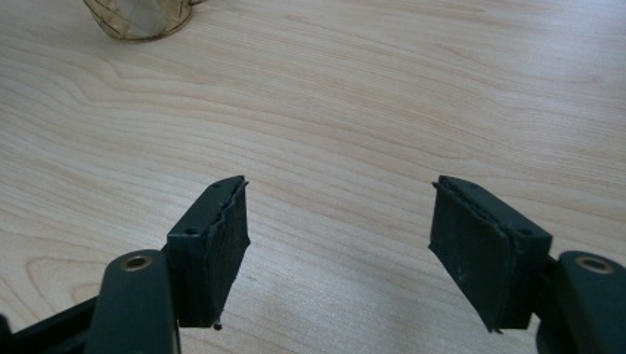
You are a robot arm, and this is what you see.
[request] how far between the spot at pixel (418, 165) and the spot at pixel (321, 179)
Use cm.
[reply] 5.0 centimeters
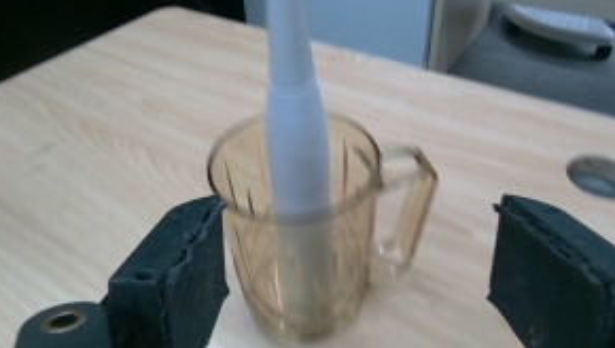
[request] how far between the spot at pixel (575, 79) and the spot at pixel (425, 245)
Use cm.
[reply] 142.7 centimeters
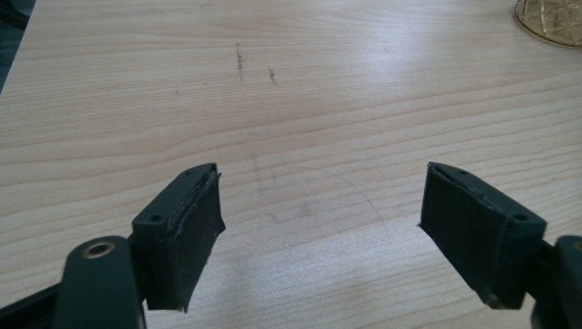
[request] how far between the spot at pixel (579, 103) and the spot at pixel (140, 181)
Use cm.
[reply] 28.6 centimeters
